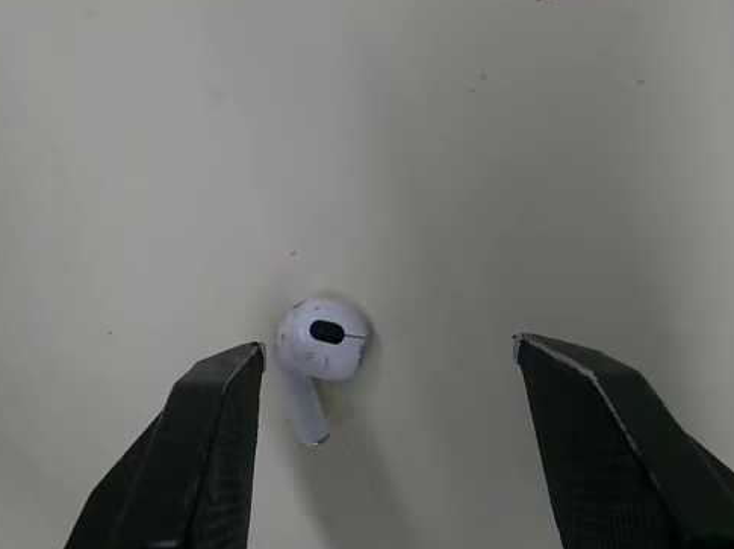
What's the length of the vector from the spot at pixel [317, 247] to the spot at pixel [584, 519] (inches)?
2.5 inches
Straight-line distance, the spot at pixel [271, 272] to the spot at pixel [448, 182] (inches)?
1.5 inches
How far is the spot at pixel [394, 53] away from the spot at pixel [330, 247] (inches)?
1.4 inches
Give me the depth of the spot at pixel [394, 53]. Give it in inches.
4.2 inches
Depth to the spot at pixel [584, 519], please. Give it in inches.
3.0 inches
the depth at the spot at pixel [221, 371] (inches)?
3.4 inches
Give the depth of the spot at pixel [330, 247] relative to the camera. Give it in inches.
4.4 inches
